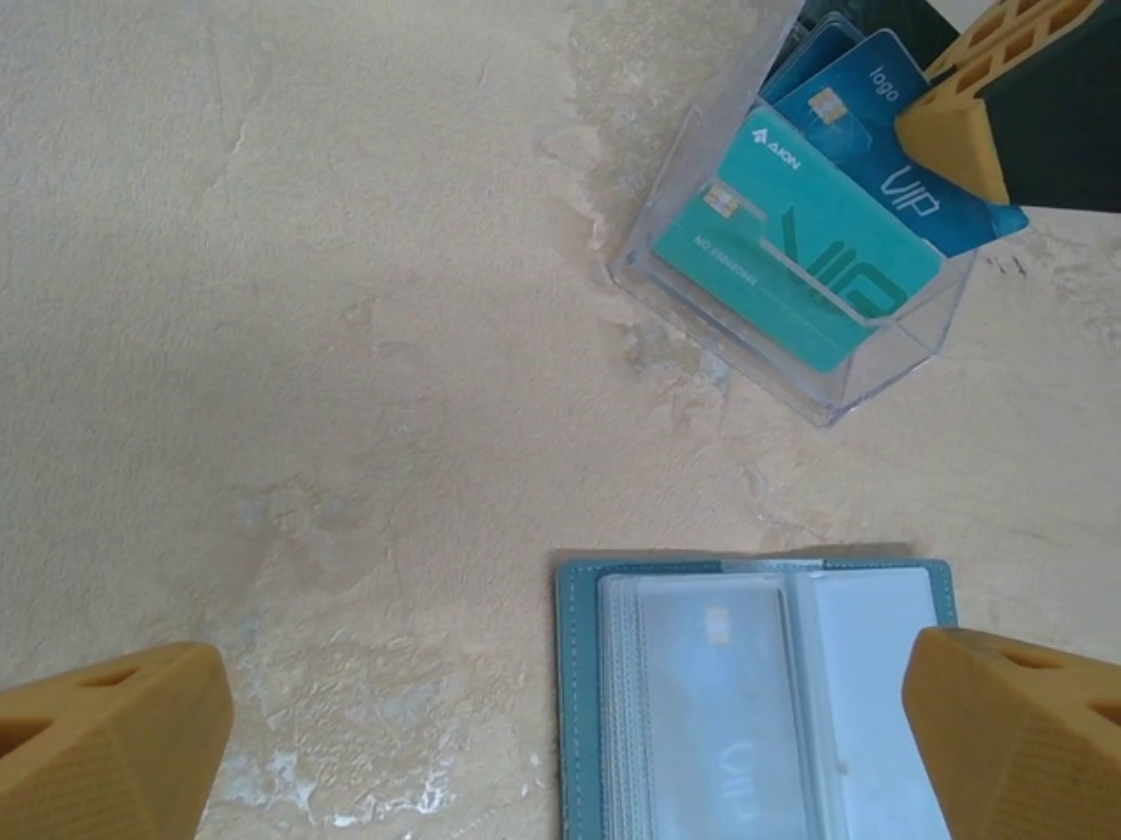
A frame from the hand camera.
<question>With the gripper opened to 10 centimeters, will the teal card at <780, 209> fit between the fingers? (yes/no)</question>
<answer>yes</answer>
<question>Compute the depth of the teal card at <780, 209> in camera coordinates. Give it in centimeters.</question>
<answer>Estimated at 21 centimeters.</answer>
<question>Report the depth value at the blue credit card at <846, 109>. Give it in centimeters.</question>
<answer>21 centimeters, roughly.</answer>
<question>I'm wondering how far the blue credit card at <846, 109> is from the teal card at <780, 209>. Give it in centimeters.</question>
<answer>Close to 4 centimeters.</answer>
